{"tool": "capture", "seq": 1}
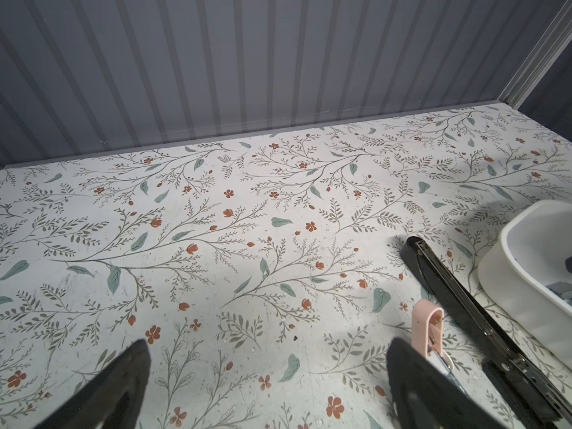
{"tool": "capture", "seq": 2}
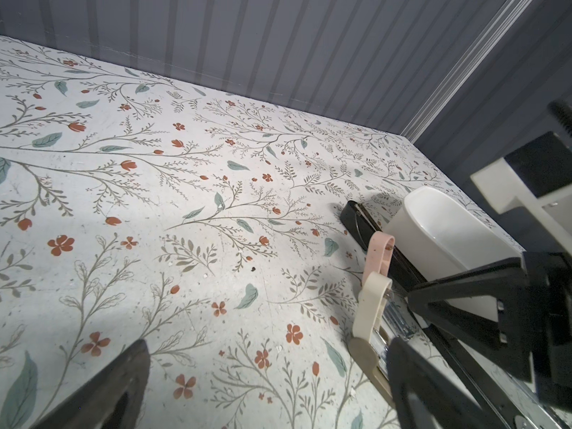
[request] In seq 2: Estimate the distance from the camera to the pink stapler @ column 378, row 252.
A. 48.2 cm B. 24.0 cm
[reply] B.
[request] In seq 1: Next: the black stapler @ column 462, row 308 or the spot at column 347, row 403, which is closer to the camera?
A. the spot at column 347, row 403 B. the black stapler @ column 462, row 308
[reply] A.
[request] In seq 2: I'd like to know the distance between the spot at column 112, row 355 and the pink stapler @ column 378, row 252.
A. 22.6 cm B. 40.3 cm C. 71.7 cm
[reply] A.
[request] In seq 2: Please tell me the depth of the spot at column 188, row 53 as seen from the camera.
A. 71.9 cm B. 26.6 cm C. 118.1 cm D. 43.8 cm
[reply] D.
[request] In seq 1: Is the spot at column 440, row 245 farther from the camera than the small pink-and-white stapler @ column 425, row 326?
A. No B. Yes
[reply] B.
